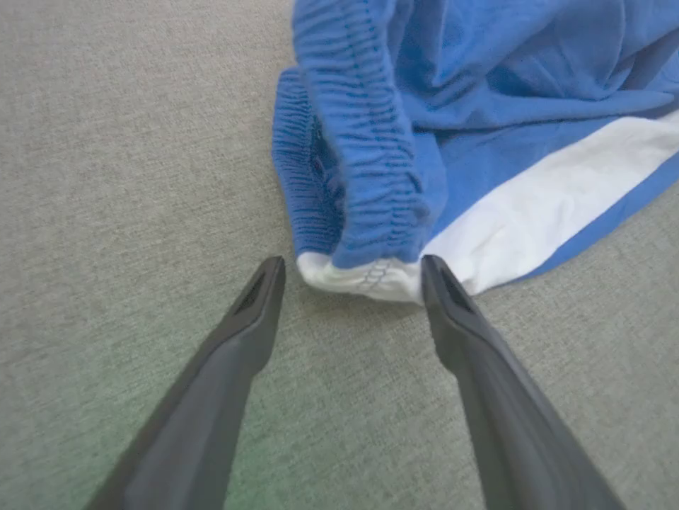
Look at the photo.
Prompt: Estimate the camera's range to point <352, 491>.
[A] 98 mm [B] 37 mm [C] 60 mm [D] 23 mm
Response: [A]

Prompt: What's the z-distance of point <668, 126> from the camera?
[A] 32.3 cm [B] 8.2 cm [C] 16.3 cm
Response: [C]

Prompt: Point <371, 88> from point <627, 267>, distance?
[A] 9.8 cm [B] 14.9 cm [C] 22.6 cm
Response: [B]

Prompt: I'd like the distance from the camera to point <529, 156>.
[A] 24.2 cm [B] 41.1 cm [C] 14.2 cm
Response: [C]

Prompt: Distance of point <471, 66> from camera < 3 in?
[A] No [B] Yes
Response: [A]

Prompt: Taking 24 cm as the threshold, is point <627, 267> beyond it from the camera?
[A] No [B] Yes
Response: [A]

